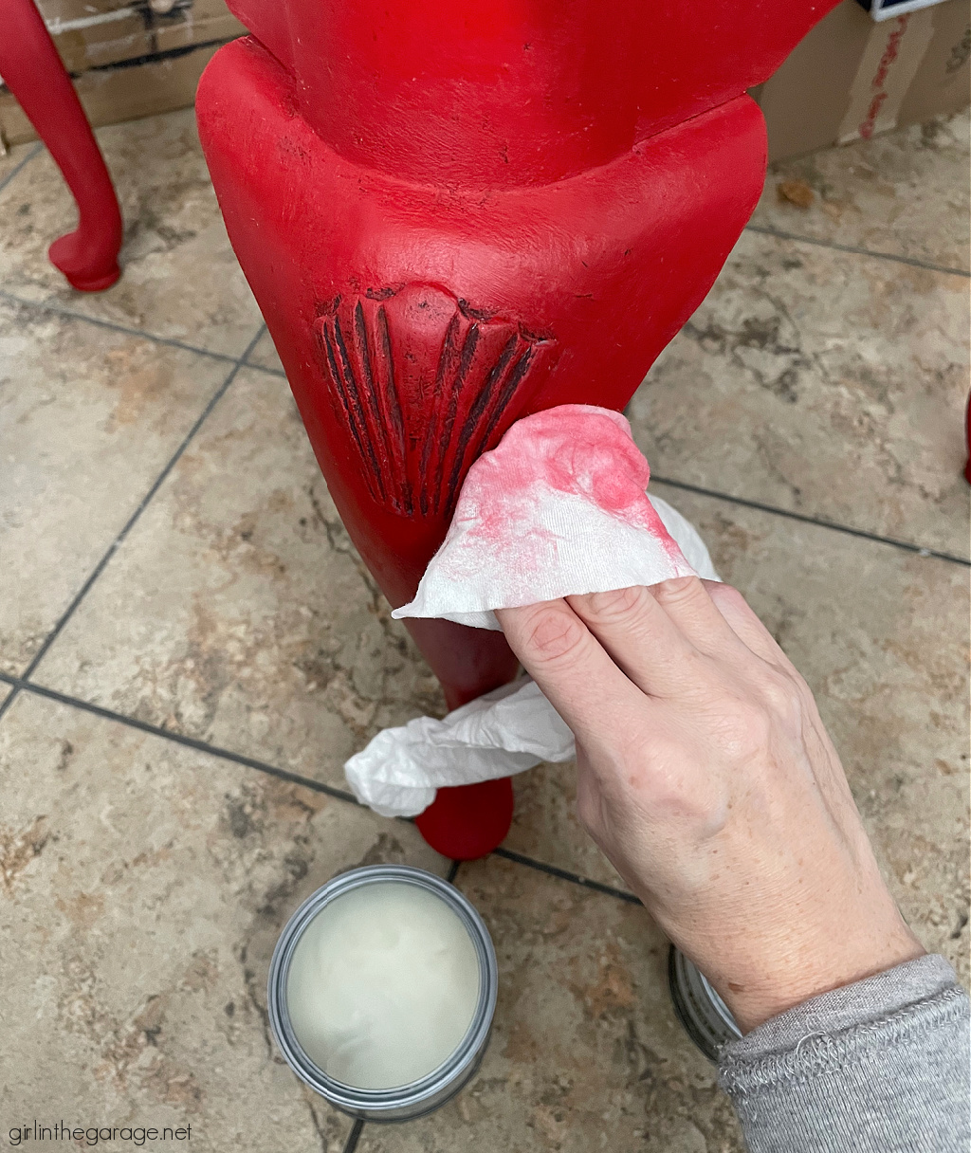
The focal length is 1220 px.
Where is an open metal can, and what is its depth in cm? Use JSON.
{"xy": [437, 1077], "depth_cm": 50.1}
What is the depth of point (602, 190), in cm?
34.4
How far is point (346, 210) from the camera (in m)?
0.345
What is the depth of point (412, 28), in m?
0.314
